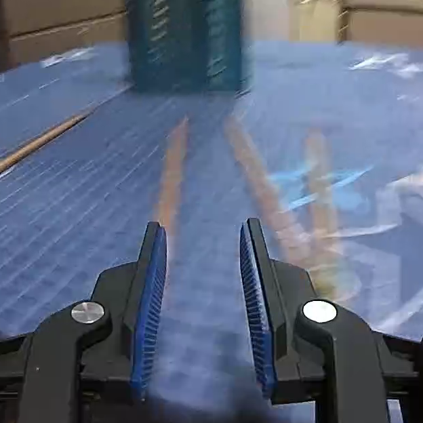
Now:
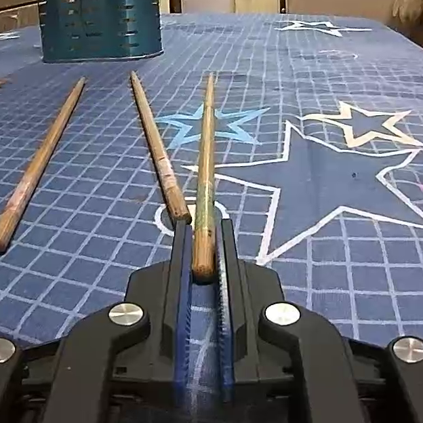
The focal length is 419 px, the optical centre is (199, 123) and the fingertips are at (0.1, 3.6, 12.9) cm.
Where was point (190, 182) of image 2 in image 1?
[309, 252]
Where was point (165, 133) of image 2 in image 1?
[276, 195]
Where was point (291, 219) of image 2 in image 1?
[398, 293]
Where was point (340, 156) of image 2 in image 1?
out of view
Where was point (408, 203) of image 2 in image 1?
out of view
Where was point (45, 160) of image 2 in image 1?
[170, 222]
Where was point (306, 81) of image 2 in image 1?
[389, 136]
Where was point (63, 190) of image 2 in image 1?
[194, 256]
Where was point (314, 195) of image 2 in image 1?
[412, 268]
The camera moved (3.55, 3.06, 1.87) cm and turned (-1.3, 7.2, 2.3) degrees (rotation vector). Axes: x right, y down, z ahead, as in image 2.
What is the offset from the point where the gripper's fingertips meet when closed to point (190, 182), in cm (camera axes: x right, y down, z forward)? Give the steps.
Match in image 1: (309, 252)
Lens distortion: too large to triangulate
Depth by eye: about 17.9 cm
Right of the camera = (x - centre x) * depth / focal length = (190 - 199) * 17.9 / 419 = -0.4 cm
Down from the camera = (y - centre y) * depth / focal length = (182 - 123) * 17.9 / 419 = 2.5 cm
Offset = (right, down, depth) - fingertips = (-0.4, 2.5, 17.9) - (0.1, 3.6, 12.9) = (-0.5, -1.1, 5.0) cm
Between the fingers? no
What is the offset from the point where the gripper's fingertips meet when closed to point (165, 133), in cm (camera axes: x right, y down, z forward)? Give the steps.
Match in image 1: (276, 195)
Lens distortion: small
Corrected for the turn = (276, 195) rotated by (1.3, -7.2, -2.3) degrees = (225, 182)
Disparity in x = 225 - 165 = 60 px
Pixels from centre = 225 - 199 = 26 px
Depth = (focal length * move right - pixels from centre * move ahead) / disparity = (419 * 3.55 - 26 * 1.87) / 60 = (1487.45 - 48.62) / 60 = 1438.83 / 60 = 24.0 cm
Right of the camera = (x - centre x) * depth / focal length = (165 - 199) * 24.0 / 419 = -1.9 cm
Down from the camera = (y - centre y) * depth / focal length = (133 - 123) * 24.0 / 419 = 0.6 cm
Offset = (right, down, depth) - fingertips = (-1.9, 0.6, 24.0) - (0.1, 3.6, 12.9) = (-2.0, -3.0, 11.1) cm
Between the fingers? no
